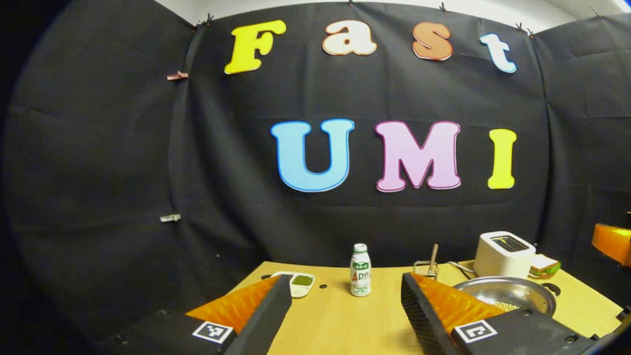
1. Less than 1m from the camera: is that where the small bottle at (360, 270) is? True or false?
True
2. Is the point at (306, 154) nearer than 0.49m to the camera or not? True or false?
False
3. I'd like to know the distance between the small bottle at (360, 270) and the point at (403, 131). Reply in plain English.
The actual distance between the small bottle at (360, 270) and the point at (403, 131) is close to 0.583m.
